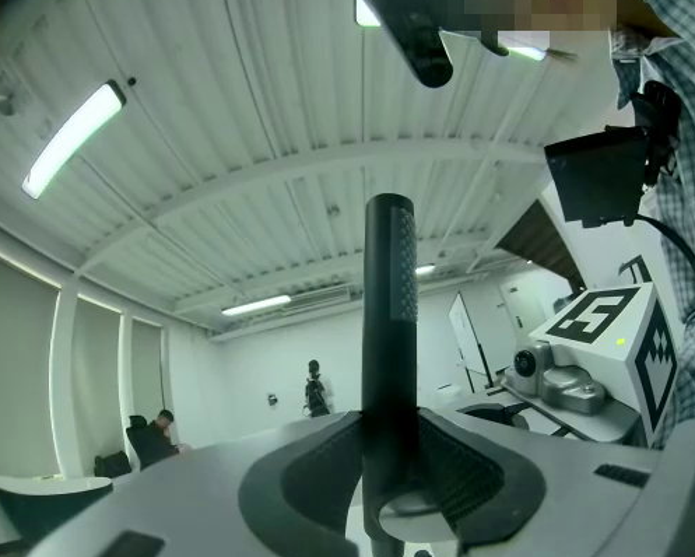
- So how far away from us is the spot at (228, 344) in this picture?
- 4.484 metres
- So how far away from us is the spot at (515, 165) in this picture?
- 1.957 metres
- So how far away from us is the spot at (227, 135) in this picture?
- 1.395 metres
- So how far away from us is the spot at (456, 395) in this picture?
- 3.170 metres
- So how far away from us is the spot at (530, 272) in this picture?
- 4.584 metres
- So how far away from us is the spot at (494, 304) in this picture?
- 4.347 metres
